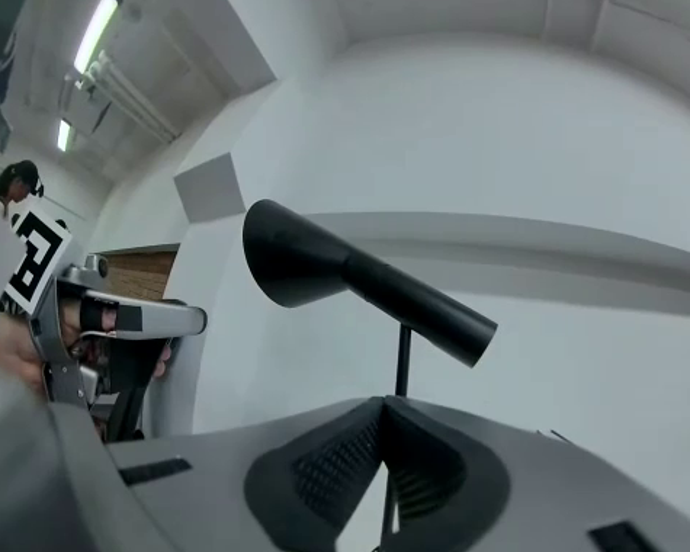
- Which is further off, the spot at (x=282, y=294) or the spot at (x=270, y=135)?
- The spot at (x=270, y=135).
- Which object lies further away from the lens, the spot at (x=359, y=234) or the spot at (x=379, y=369)?
- The spot at (x=359, y=234).
- Checking: how far is the spot at (x=282, y=294) from the spot at (x=359, y=234)?
- 48.4 cm.
- how far between the spot at (x=374, y=297) and the spot at (x=259, y=189)
- 72.9 cm.
- What's the range from the camera to the spot at (x=538, y=150)?
- 42.3 cm.
- Tell me the distance from the viewpoint to the spot at (x=259, y=189).
- 75.2 cm.
- How far is the spot at (x=374, y=297) from where the picture was taken?
- 19.2 cm.
- So how far is the spot at (x=538, y=150) from the spot at (x=270, y=135)?
- 89.6 cm.
